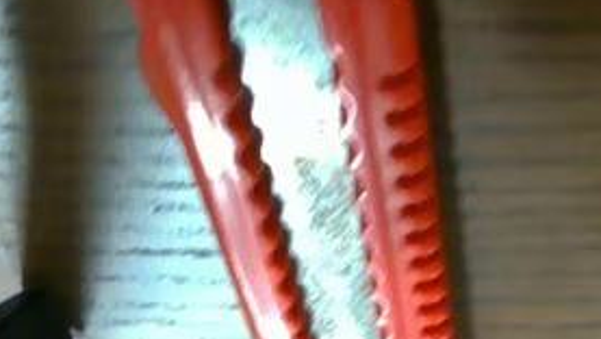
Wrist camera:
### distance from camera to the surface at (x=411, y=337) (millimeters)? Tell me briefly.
From where the picture was taken, the surface at (x=411, y=337) is about 89mm away.

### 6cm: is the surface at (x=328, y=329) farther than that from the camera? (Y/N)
Y

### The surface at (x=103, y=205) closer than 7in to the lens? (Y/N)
Y

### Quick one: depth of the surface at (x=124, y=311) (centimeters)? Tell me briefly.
The surface at (x=124, y=311) has a depth from the camera of 10.3cm.

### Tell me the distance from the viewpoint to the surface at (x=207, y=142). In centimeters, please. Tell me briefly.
From the lens, the surface at (x=207, y=142) is about 7.1cm away.

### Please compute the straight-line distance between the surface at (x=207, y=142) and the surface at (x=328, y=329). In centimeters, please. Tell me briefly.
The straight-line distance between the surface at (x=207, y=142) and the surface at (x=328, y=329) is 3.3cm.

